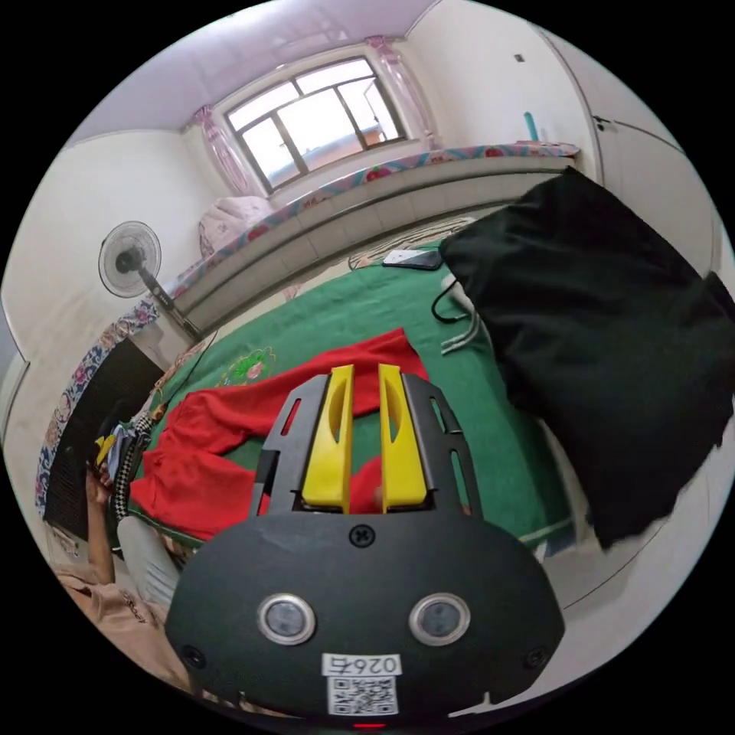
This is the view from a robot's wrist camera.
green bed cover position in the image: (491, 429)
